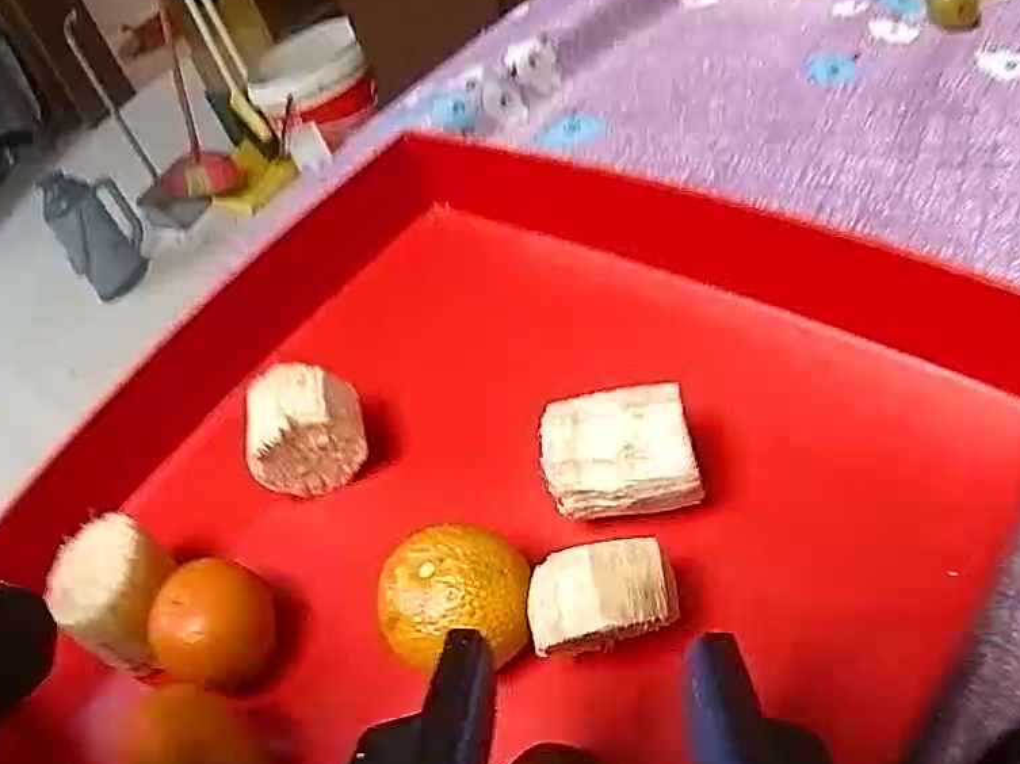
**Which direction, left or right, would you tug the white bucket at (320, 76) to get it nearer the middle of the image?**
right

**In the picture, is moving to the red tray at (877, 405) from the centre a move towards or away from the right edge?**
towards

